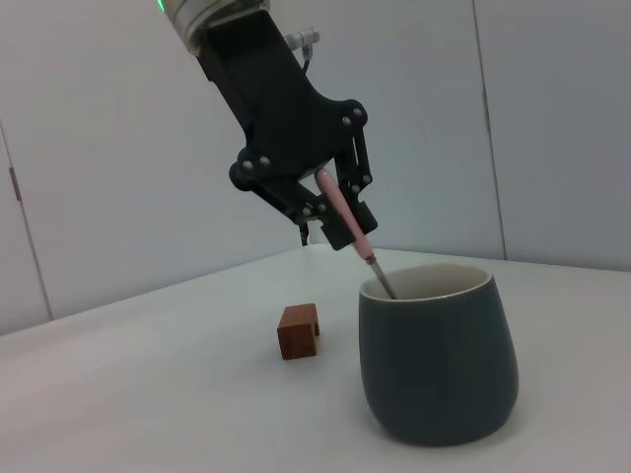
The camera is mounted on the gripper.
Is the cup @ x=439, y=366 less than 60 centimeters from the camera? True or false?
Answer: true
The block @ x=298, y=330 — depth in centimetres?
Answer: 54.2 centimeters
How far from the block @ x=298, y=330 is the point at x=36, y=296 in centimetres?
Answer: 48.7 centimeters
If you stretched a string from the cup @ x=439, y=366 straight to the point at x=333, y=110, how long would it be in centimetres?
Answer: 16.6 centimeters
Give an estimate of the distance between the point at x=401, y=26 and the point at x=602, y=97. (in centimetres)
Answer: 28.3 centimeters
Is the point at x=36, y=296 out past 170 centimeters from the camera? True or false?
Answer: false
